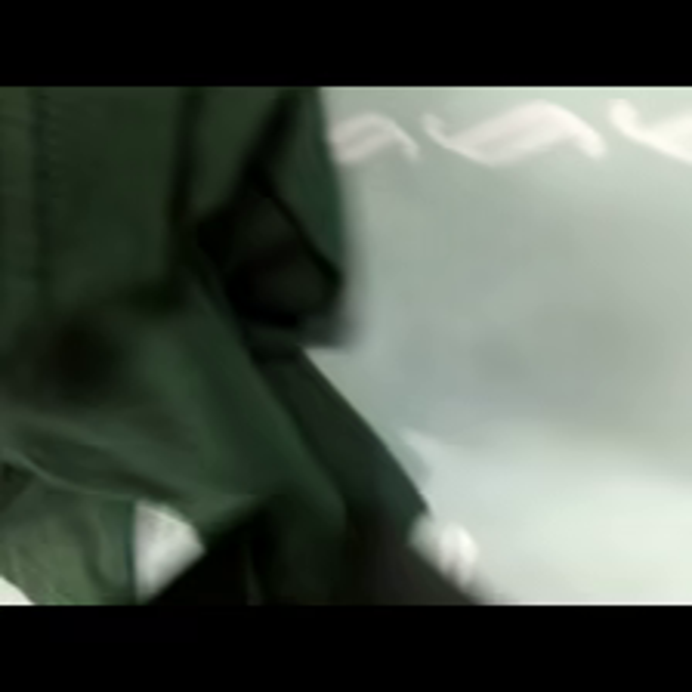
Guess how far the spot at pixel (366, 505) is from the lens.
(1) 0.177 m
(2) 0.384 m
1
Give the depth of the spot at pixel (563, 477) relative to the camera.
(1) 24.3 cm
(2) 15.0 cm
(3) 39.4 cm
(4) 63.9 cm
2
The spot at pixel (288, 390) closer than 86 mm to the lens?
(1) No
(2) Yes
1
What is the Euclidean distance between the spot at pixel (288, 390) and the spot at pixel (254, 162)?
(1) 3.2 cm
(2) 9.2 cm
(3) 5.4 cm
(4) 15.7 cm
3
